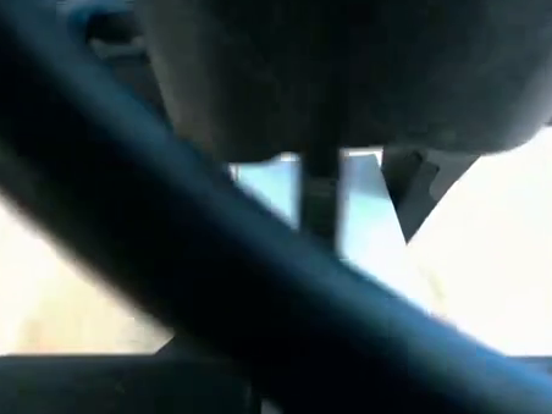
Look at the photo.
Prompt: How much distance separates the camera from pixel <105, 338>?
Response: 0.130 m

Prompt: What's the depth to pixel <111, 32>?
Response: 0.089 m

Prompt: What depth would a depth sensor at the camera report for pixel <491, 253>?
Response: 0.154 m

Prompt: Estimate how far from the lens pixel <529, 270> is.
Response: 0.150 m

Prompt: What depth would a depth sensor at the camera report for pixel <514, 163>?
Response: 0.182 m

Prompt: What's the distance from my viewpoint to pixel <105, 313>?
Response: 0.135 m

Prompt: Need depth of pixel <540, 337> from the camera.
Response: 0.134 m

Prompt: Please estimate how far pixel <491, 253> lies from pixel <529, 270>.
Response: 0.013 m

